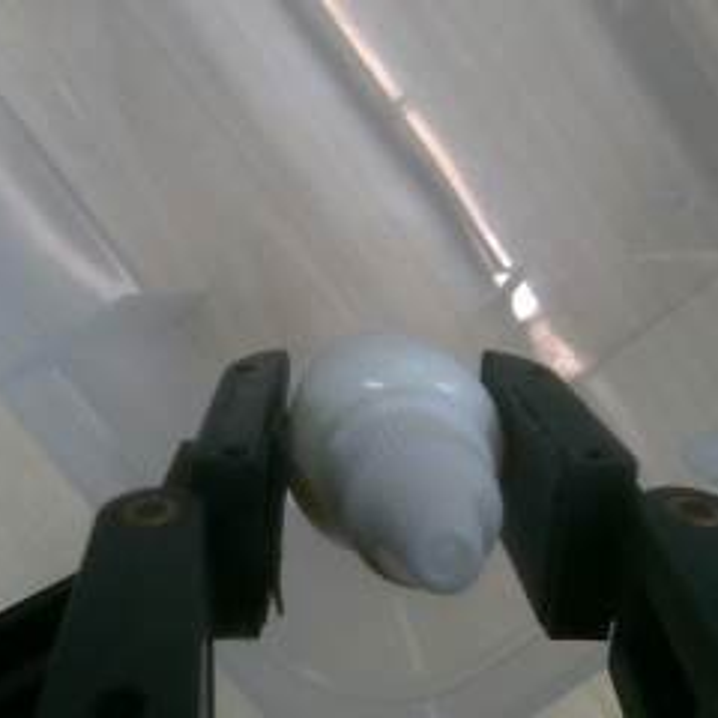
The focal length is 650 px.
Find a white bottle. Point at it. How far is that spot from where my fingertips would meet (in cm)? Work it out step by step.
Where the fingertips would meet: pixel (373, 396), depth ≈ 11.2 cm
White bottle: pixel (396, 447), depth ≈ 7.7 cm
Ahead = object depth − fingertip depth = 7.7 − 11.2 = -3.5 cm
Right of the fingertips ≈ 0.0 cm
Down from the fingertips ≈ 0.4 cm
Distance = √(ahead² + right² + down²) = √((-3.5)² + 0.0² + 0.4²) = 3.5 cm
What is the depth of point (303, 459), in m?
0.09
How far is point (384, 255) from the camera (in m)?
0.20
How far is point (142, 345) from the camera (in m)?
0.21
